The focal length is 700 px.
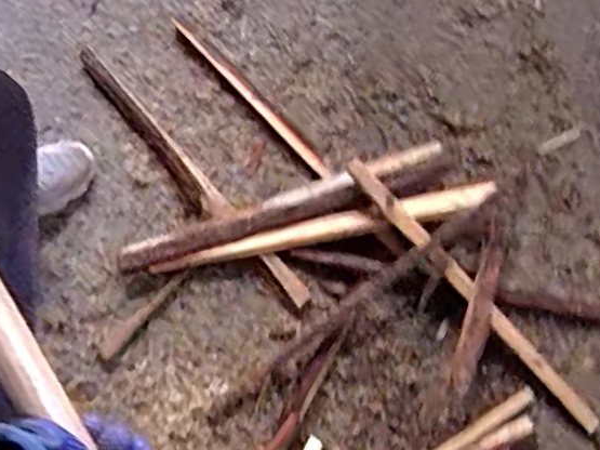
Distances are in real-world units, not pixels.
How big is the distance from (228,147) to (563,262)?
524 millimetres

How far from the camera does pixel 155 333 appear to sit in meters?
0.975

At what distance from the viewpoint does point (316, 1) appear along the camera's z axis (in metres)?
1.084

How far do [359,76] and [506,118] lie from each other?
231 millimetres

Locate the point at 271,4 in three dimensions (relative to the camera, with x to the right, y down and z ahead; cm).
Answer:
(-4.4, -34.2, 108.5)

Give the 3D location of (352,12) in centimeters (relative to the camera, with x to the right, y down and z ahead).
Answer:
(8.2, -32.8, 107.4)

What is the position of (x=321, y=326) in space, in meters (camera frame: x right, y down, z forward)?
(0.030, 0.142, 0.978)

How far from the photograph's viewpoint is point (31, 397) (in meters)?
0.418

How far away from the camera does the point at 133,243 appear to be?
99.8 centimetres

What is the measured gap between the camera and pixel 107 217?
1014 mm

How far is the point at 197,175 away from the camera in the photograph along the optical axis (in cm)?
101.2

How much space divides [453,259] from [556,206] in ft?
0.641

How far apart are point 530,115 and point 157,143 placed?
0.570 metres

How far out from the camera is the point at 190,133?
104.0 cm

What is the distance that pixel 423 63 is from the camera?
3.449ft

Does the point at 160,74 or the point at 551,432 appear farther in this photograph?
the point at 160,74

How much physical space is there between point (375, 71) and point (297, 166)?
0.192 meters

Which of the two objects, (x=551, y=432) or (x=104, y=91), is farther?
(x=104, y=91)

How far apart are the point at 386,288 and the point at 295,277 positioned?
129 mm

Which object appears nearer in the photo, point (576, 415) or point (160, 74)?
point (576, 415)

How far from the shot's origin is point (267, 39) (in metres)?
1.073
